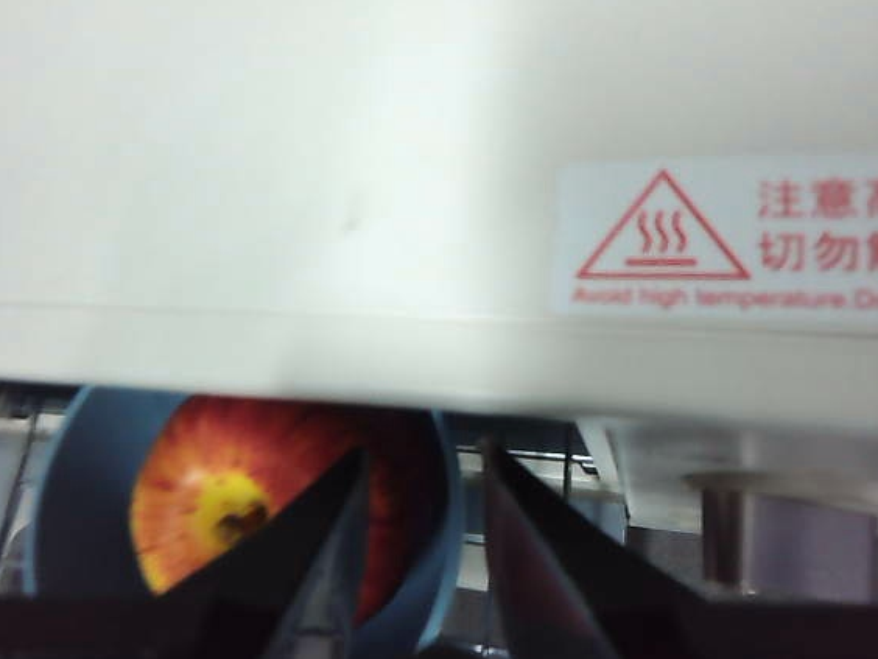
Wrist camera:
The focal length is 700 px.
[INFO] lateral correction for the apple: 0.036 m left
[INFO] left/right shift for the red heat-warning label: 0.036 m right
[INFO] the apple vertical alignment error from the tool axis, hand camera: 0.015 m down
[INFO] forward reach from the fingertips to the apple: 0.010 m
